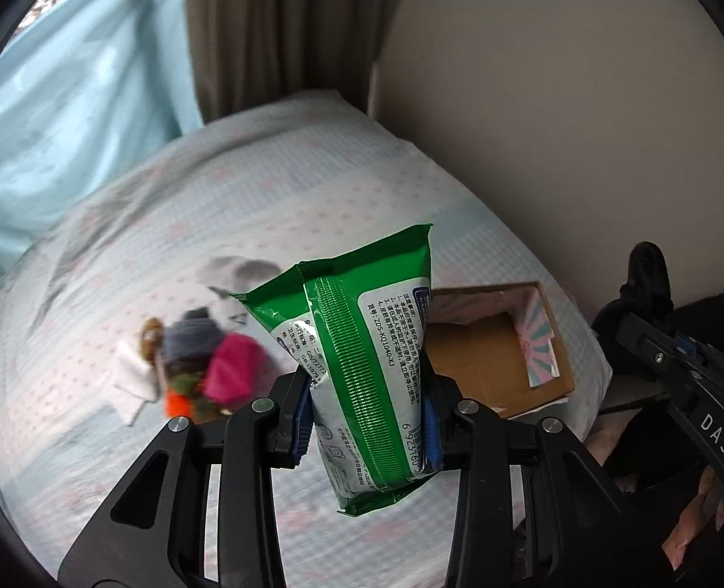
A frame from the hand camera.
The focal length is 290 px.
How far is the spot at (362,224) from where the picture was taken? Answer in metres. 0.507 m
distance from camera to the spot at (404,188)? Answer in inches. 22.1 in
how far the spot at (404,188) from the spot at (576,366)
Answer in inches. 19.4 in
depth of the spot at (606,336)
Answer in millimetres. 481 mm
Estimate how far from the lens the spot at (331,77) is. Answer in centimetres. 75.0 cm
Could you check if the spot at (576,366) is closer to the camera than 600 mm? yep
